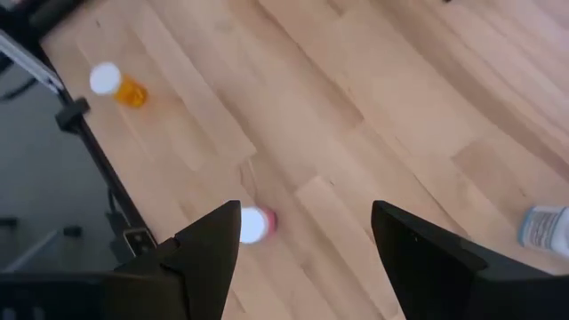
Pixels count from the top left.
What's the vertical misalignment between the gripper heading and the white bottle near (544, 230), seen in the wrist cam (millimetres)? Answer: It's 111 millimetres down.
